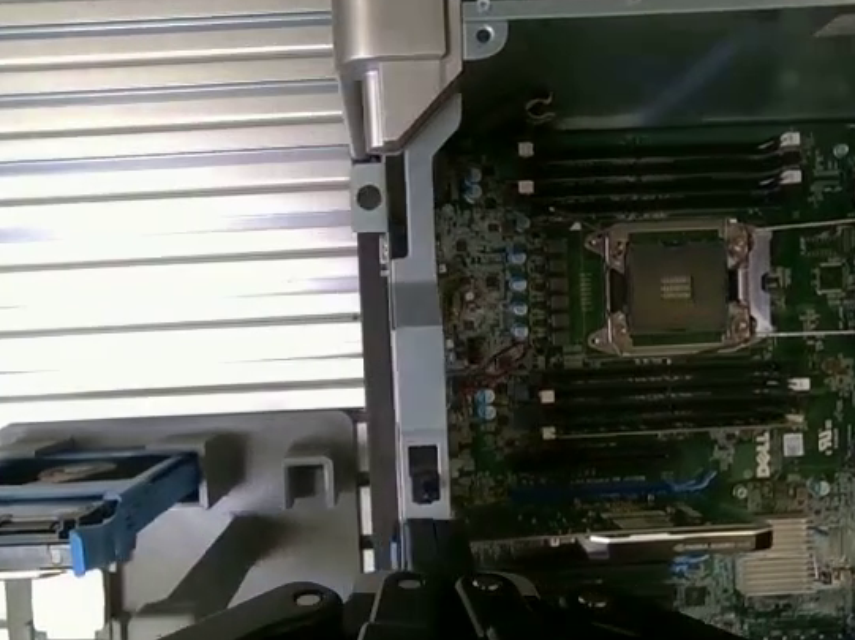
Input: Sweeping sideways from the photo's centre, which direction gets you to the chip near [678, 280] before you hit the edge, right or left?
Output: Right.
Input: To centre the motherboard near [667, 312] in the photo, should the camera be panned left or right?
Output: Right.
Input: Suppose the planner mirrors the frame horizontally. Which side, left or right, holds the chip near [678, 280]?
Output: Left.
